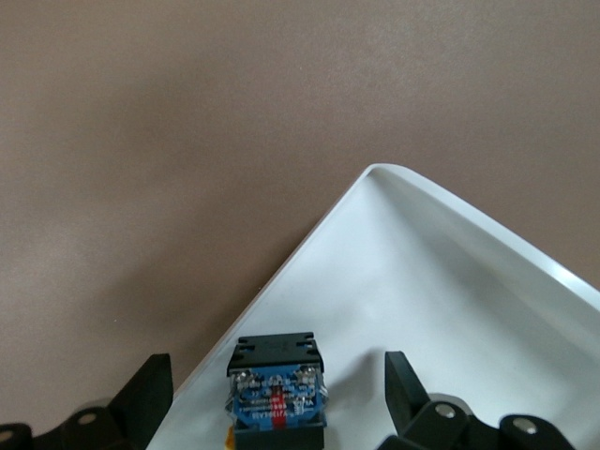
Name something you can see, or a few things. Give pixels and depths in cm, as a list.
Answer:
- drawer (450,309): 17.4 cm
- button (277,381): 13.0 cm

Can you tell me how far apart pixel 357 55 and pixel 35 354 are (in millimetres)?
281

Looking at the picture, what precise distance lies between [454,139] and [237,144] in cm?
13.7

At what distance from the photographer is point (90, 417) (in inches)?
4.04

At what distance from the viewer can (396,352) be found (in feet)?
0.473

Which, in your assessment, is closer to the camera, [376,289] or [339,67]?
[376,289]

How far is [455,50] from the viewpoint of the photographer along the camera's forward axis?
224 millimetres

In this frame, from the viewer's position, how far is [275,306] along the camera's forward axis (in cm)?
16.5

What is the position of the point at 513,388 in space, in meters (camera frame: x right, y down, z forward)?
(0.102, 0.078, 0.173)

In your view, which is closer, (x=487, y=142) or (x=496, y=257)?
(x=496, y=257)

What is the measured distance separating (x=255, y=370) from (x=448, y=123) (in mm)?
189

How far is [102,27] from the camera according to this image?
0.701 feet

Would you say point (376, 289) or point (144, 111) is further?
point (144, 111)

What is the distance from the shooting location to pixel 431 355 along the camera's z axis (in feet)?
0.570

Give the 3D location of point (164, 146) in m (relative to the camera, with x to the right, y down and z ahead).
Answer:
(-0.085, -0.049, 0.223)

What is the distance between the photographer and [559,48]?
0.227 m

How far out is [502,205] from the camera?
0.236 metres

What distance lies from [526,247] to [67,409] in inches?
11.32
